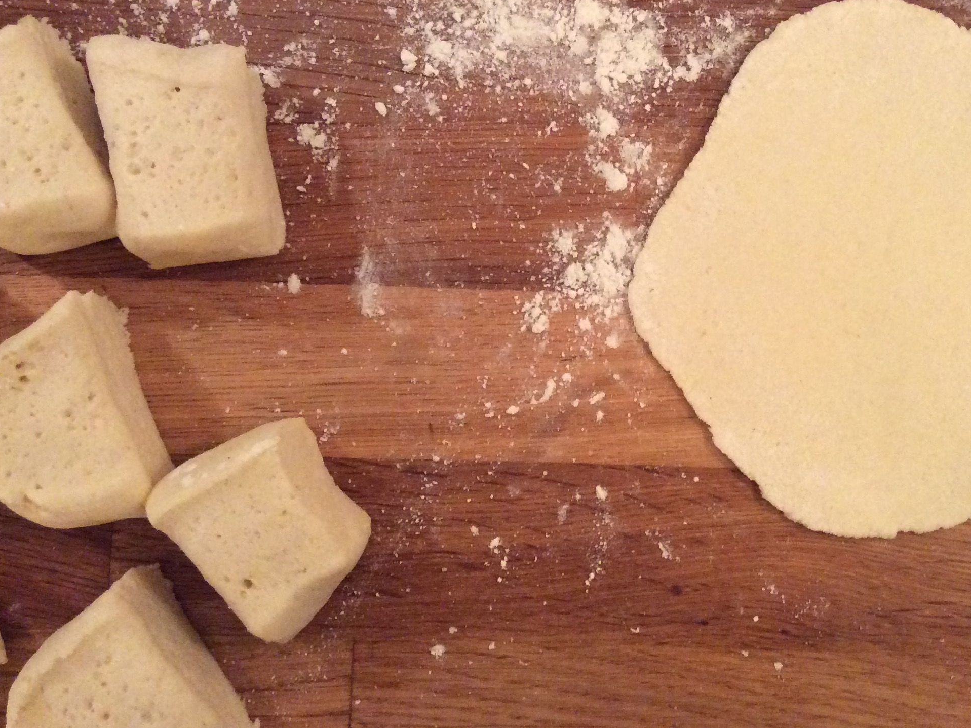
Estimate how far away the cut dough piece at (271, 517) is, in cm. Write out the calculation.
Edges: (177, 467), (315, 615)
True size: about 5.0 cm
Size in pixels = sqrt((315 - 177)^2 + (615 - 467)^2) = 202 px
Focal length: about 1220 px
Depth = focal length * true size / size in pixels = 1220 * 5.0 / 202 = 30.2 cm
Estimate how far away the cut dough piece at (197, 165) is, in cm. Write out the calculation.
Edges: (152, 40), (190, 265)
True size: about 5.6 cm
Size in pixels = sqrt((190 - 152)^2 + (265 - 40)^2) = 228 px
Depth = focal length * true size / size in pixels = 1220 * 5.6 / 228 = 30.0 cm
